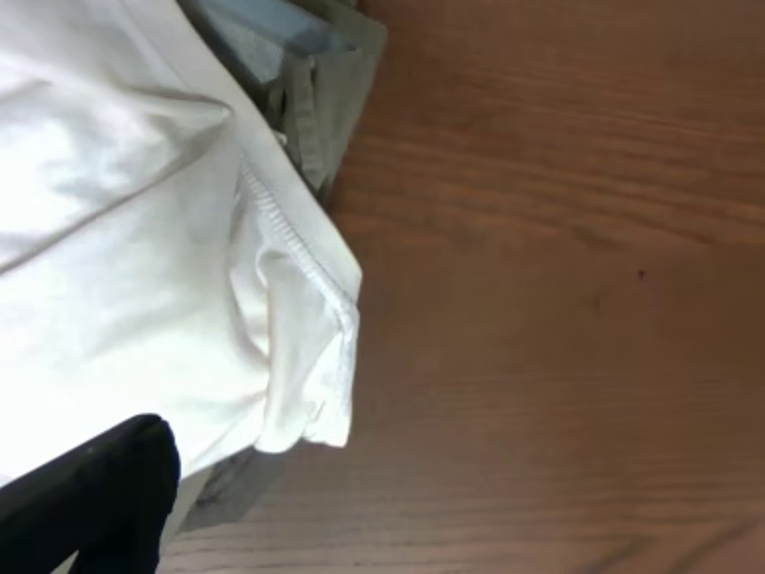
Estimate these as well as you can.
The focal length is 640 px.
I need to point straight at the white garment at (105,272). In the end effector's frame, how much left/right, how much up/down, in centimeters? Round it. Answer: 13 centimeters left / 4 centimeters down
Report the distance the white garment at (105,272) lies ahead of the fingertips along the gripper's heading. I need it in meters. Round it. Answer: roughly 0.12 meters
